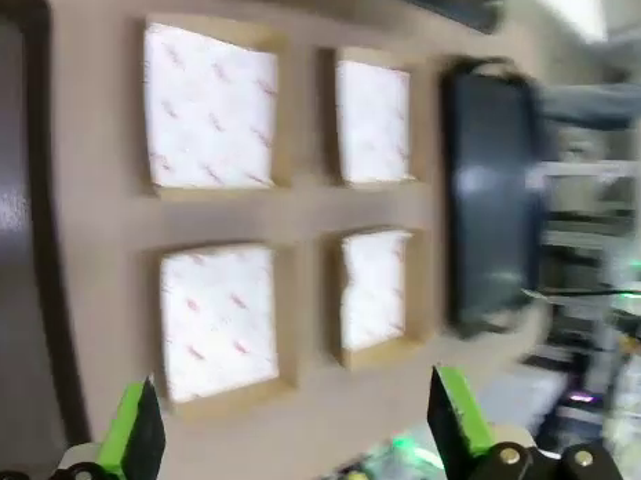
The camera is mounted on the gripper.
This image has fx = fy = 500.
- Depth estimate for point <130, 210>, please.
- Somewhere near 370 millimeters.
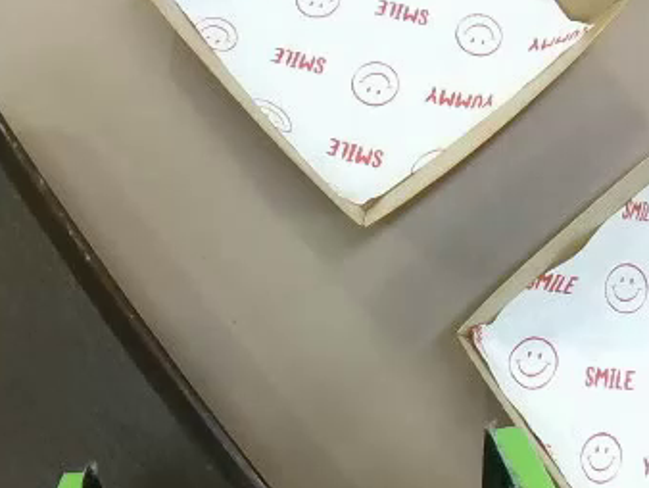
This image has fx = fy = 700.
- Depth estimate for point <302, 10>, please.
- Somewhere near 260 millimeters.
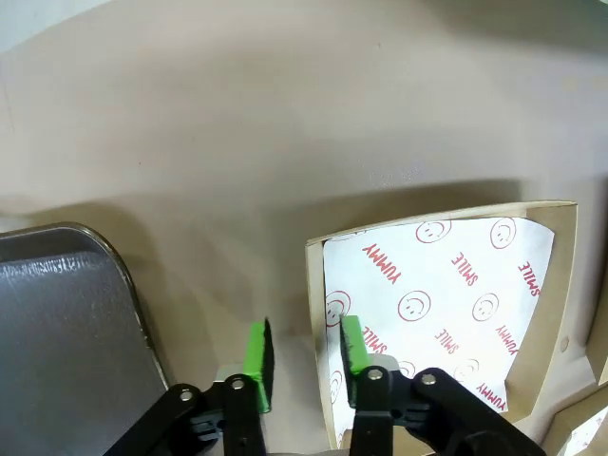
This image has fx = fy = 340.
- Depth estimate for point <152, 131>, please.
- Somewhere near 138 millimeters.
